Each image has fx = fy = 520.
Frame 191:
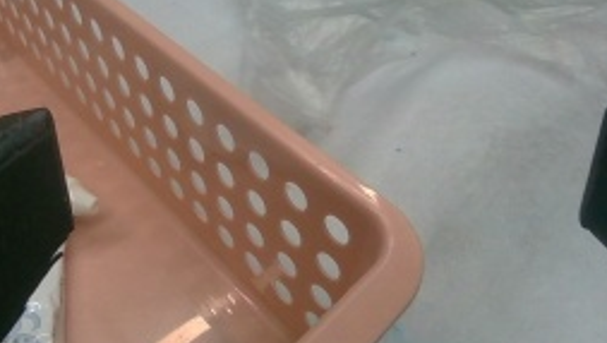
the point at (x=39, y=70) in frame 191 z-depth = 262 mm
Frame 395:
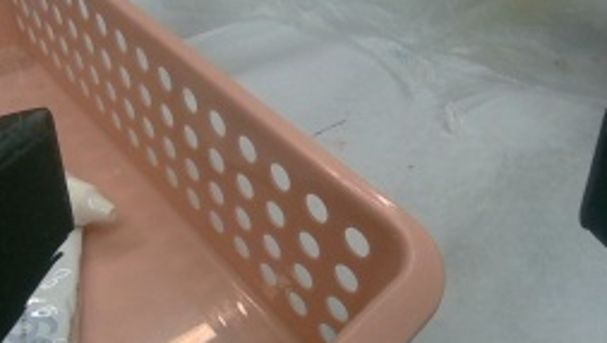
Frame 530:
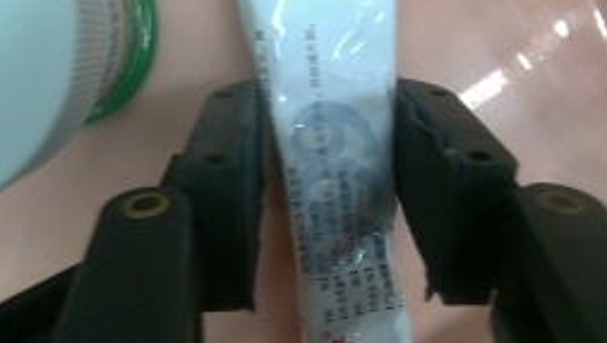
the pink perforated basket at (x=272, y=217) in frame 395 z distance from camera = 163 mm
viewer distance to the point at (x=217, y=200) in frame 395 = 187 mm
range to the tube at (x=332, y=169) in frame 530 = 93 mm
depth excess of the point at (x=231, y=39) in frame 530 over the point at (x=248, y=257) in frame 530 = 26 mm
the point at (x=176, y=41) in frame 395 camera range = 171 mm
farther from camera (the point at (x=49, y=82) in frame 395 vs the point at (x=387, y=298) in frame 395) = the point at (x=49, y=82) in frame 395
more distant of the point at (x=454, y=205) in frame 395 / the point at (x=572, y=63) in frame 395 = the point at (x=572, y=63) in frame 395
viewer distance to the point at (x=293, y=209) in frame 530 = 96 mm
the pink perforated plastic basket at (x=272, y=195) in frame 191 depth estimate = 150 mm
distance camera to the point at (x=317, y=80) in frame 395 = 301 mm
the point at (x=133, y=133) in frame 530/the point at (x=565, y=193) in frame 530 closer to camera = the point at (x=565, y=193) in frame 530
